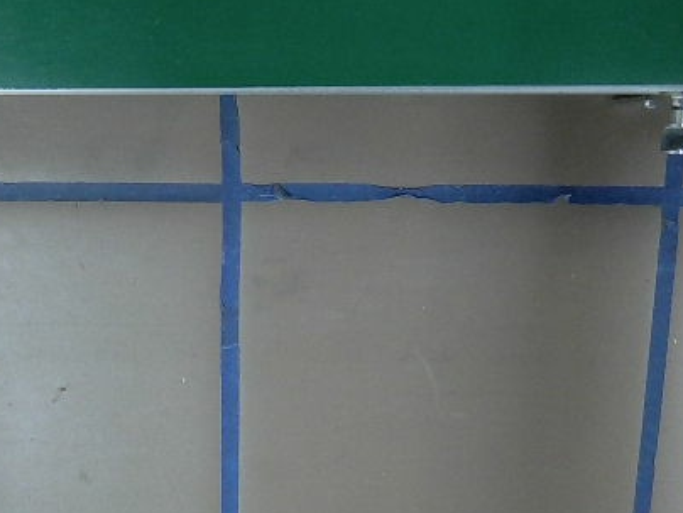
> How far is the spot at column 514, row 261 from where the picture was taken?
43.8 cm
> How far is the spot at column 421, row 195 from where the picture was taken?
42.9 cm
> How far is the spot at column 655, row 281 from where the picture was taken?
44.7 cm
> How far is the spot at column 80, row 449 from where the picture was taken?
43.1 cm
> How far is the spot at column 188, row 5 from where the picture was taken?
33.8 cm
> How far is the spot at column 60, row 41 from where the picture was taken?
33.4 cm
